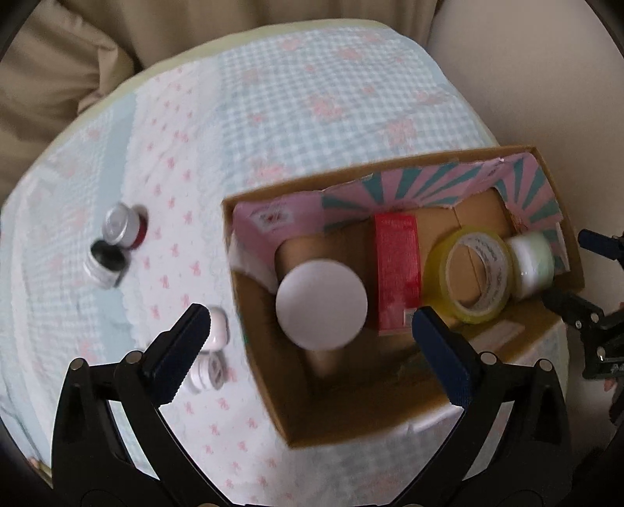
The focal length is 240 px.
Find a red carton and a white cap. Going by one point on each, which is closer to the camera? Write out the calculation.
Red carton: pixel (397, 268), depth ≈ 18.9 cm
White cap: pixel (321, 304), depth ≈ 16.8 cm
Comparison: 16.8 < 18.9
Answer: white cap
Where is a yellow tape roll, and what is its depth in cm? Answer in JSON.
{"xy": [473, 273], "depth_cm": 22.3}
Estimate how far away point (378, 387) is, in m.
0.165
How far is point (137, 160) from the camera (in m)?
0.279
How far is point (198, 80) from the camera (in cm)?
31.5
